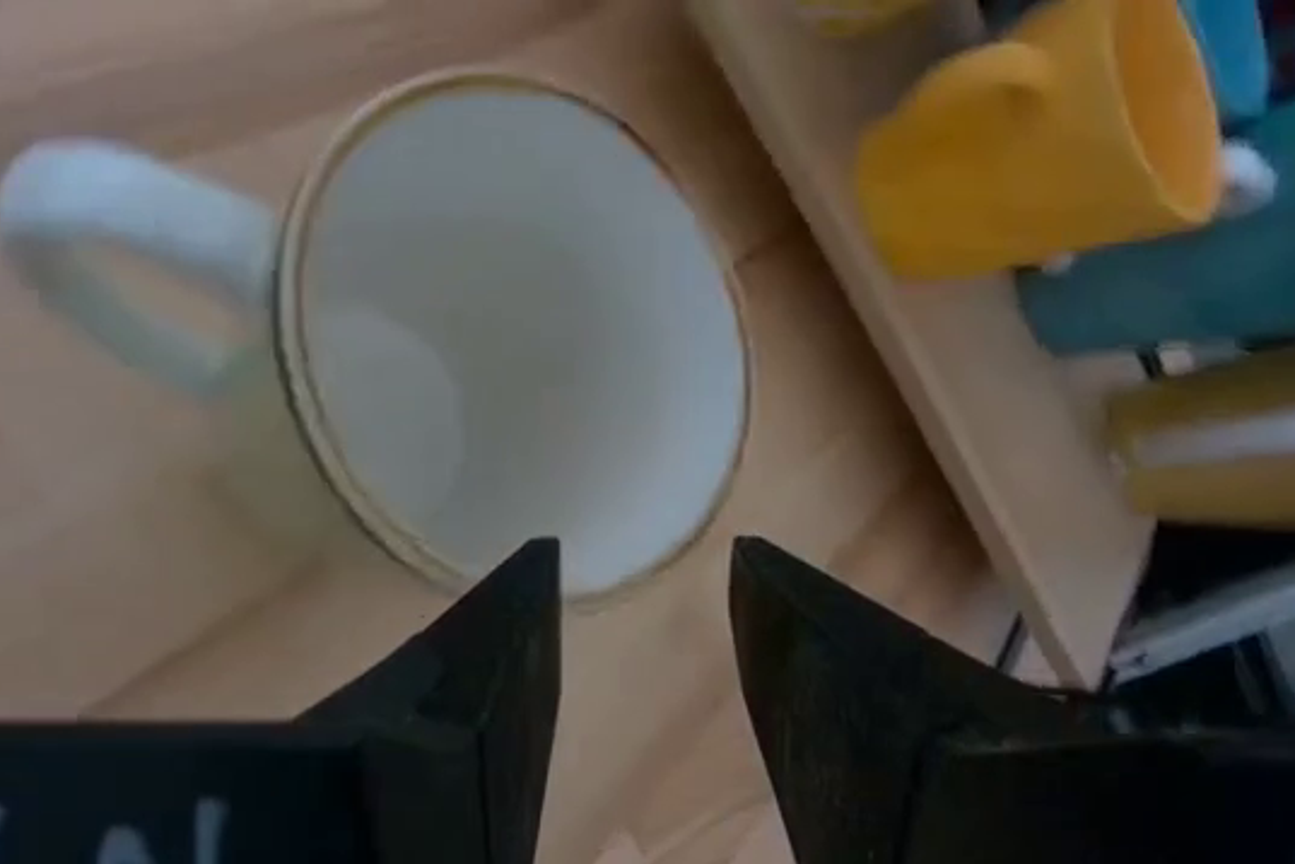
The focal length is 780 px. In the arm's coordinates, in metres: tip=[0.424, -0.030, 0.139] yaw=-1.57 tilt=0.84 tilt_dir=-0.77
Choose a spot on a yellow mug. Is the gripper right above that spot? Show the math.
Yellow mug: at (1042, 155)
Going straight down, the gripper lands at: (312, 596)
Error right in the picture ≈ 0.185 m
Error up in the picture ≈ 0.141 m
Picture right, in the arm's axes = (cos(yaw), sin(yaw)) = (cos(-1.57), sin(-1.57)) = (0.001, -1.000)
Picture up, in the arm's axes = (-sin(yaw), cos(yaw)) = (1.000, 0.001)
Move = error right · picture right + error up · picture up = 0.185 · (0.001, -1.000) + 0.141 · (1.000, 0.001) = (0.141, -0.185) m
Goal = tip + move = (0.424, -0.030) + (0.141, -0.185) = (0.565, -0.215) m
Distance to move = √(0.141² + (-0.185)²) = 0.233 m
Lined up (within 0.02 m)? 0.233 ≥ 0.02, so no
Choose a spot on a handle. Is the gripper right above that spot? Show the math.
Handle: at (88, 194)
Going straight down, the gripper lands at: (312, 596)
Error right in the picture ≈ -0.071 m
Error up in the picture ≈ 0.055 m
Picture right, in the arm's axes = (cos(yaw), sin(yaw)) = (cos(-1.57), sin(-1.57)) = (0.001, -1.000)
Picture up, in the arm's axes = (-sin(yaw), cos(yaw)) = (1.000, 0.001)
Move = error right · picture right + error up · picture up = -0.071 · (0.001, -1.000) + 0.055 · (1.000, 0.001) = (0.055, 0.071) m
Goal = tip + move = (0.424, -0.030) + (0.055, 0.071) = (0.479, 0.041) m
Distance to move = √(0.055² + 0.071²) = 0.090 m
Lined up (within 0.02 m)? 0.090 ≥ 0.02, so no
